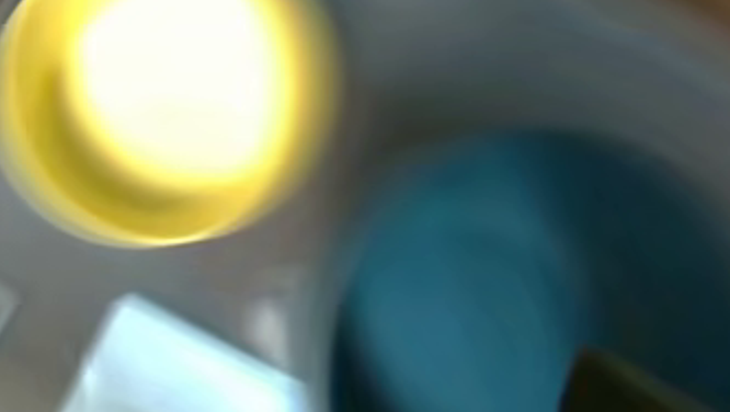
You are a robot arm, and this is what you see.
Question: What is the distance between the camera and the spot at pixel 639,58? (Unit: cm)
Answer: 40.1 centimetres.

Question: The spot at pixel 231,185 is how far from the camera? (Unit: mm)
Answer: 307 millimetres.

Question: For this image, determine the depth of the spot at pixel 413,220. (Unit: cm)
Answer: 31.9 centimetres.

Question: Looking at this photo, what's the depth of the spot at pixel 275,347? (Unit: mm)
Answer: 333 millimetres.

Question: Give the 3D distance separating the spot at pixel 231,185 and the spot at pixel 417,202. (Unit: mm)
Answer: 80 millimetres.

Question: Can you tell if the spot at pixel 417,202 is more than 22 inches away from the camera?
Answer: No.

